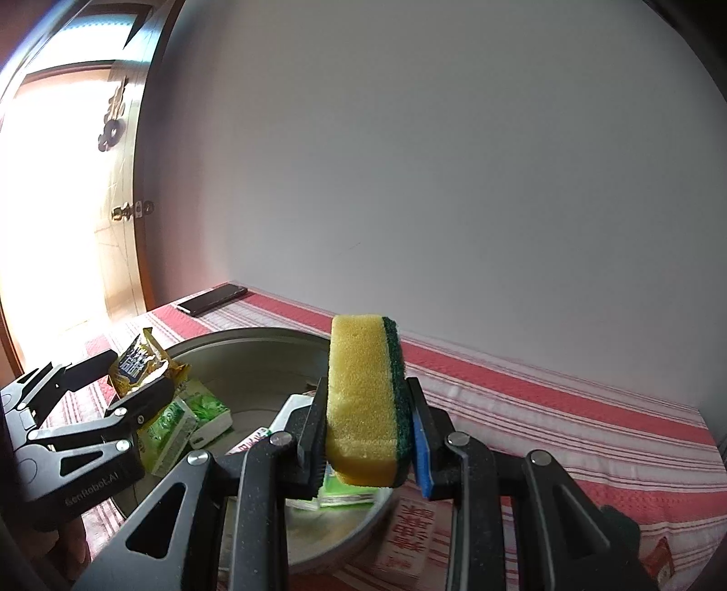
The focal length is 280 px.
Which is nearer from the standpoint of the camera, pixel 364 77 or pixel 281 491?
pixel 281 491

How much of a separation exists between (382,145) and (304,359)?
13.47 inches

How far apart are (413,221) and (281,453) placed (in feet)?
1.26

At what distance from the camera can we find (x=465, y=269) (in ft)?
1.23

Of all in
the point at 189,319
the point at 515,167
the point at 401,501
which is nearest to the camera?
the point at 401,501

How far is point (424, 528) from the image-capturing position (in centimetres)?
13.6

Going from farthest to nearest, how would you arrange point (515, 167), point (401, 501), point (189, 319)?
point (189, 319)
point (515, 167)
point (401, 501)

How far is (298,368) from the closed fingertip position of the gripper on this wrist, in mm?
163

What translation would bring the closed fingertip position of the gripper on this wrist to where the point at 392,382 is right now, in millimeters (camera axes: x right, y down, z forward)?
(11, -9, -24)

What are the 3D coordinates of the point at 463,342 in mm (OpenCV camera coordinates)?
(156, 44, 401)

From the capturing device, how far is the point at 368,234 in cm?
44.1

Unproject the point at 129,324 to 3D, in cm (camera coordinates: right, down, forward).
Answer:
(-39.1, 2.0, 35.2)

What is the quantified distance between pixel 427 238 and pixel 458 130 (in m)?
0.17

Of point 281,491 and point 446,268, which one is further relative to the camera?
point 446,268

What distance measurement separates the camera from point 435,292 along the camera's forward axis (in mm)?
409

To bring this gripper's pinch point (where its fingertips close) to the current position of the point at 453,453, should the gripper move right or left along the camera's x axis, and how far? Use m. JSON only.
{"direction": "right", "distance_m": 0.027}

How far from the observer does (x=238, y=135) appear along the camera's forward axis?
1.476 ft

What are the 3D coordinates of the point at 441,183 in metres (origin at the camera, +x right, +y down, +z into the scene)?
(0.116, -0.184, 0.356)

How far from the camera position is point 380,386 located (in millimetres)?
104

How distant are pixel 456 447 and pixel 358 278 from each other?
0.41m

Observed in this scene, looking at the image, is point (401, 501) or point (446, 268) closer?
point (401, 501)

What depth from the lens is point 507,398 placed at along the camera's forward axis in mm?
285

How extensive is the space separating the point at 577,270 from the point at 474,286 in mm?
155

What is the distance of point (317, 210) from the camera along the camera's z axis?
0.47 metres

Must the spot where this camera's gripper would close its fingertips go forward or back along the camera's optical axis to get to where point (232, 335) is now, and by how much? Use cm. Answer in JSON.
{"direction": "forward", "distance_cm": 15.0}

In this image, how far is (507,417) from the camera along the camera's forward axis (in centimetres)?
25.6

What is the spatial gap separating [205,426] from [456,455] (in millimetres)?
214
